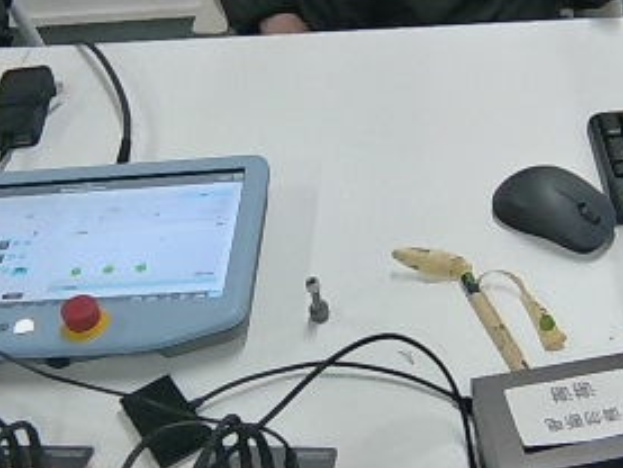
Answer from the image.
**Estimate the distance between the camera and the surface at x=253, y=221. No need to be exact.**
About 88 cm.

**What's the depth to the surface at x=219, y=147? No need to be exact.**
About 102 cm.

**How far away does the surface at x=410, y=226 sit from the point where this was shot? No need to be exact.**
About 90 cm.

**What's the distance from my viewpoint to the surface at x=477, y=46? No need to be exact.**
About 110 cm.

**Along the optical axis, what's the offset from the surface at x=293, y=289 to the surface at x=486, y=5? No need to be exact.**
About 48 cm.

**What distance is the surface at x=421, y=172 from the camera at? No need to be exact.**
About 95 cm.

